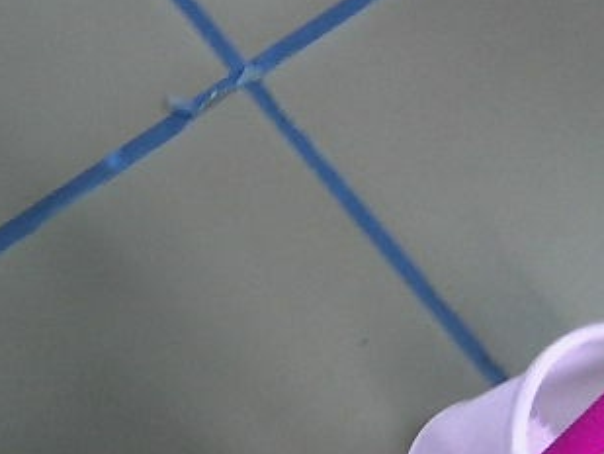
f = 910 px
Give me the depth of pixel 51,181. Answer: around 41.6 centimeters
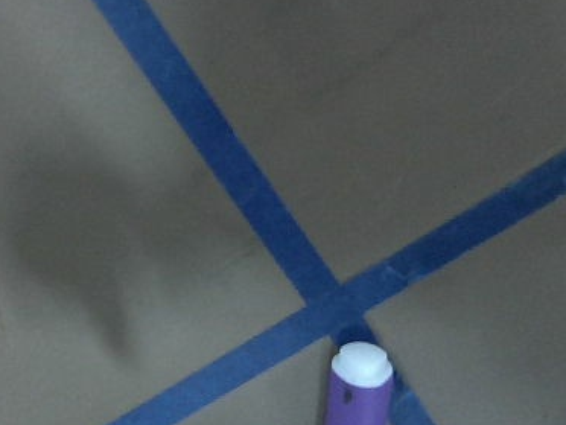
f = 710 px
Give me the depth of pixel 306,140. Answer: around 17.2 centimeters
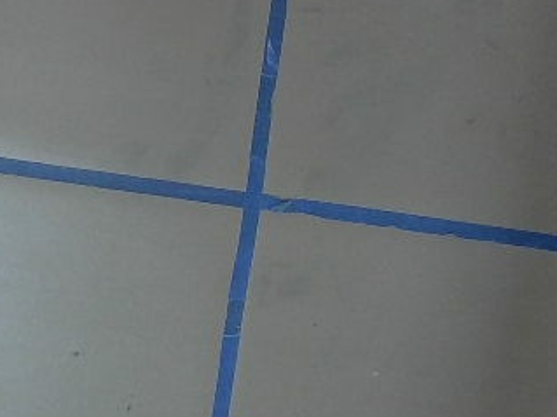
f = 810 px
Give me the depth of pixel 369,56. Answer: around 49.7 centimeters
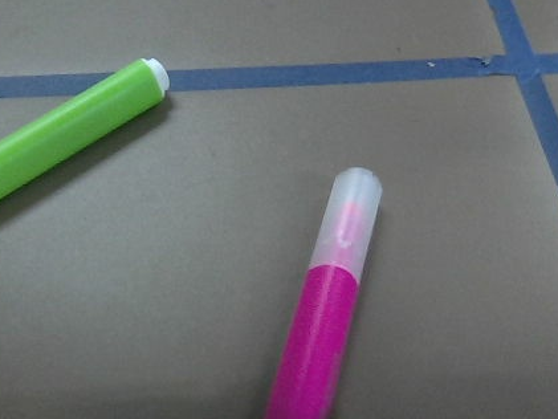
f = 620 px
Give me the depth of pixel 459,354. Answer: around 17.8 centimeters
